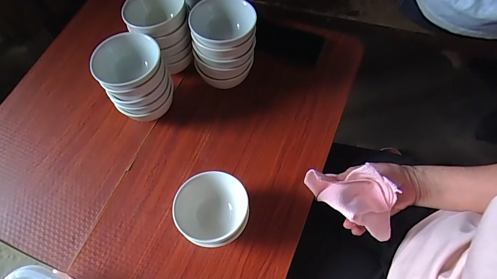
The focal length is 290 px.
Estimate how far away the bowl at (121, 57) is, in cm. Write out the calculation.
Endpoints: (89, 60), (160, 60)
True size ≈ 10.6 cm
Apparent size = 160 - 89 = 71 px
Distance from the camera = focal length * true size / apparent size = 290 * 10.6 / 71 = 43.3 cm
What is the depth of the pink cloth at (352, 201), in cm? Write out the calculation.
Endpoints: (304, 176), (391, 233)
True size ≈ 14.9 cm
Apparent size = sqrt((391 - 304)^2 + (233 - 176)^2) = 104 px
Distance from the camera = focal length * true size / apparent size = 290 * 14.9 / 104 = 41.5 cm
